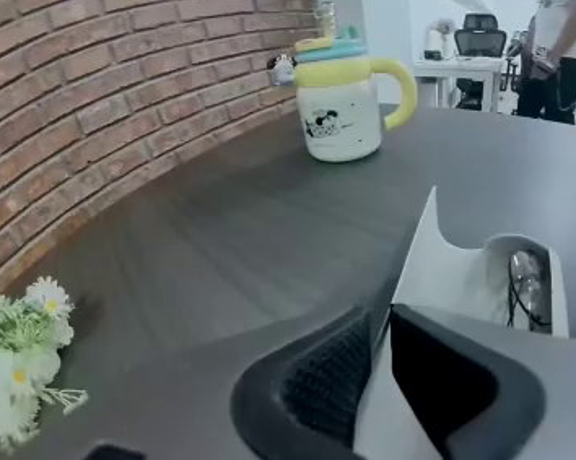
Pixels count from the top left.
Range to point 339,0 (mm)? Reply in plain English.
Maybe 622 millimeters.
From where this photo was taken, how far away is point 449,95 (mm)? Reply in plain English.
It's about 1897 millimeters away.
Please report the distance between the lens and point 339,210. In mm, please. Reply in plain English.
I'd estimate 252 millimeters.
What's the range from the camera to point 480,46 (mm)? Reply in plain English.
Approximately 1332 millimeters.
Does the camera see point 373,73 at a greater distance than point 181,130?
no
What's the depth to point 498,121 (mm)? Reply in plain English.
Maybe 314 millimeters.
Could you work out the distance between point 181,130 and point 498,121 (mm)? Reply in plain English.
That's roughly 729 millimeters.
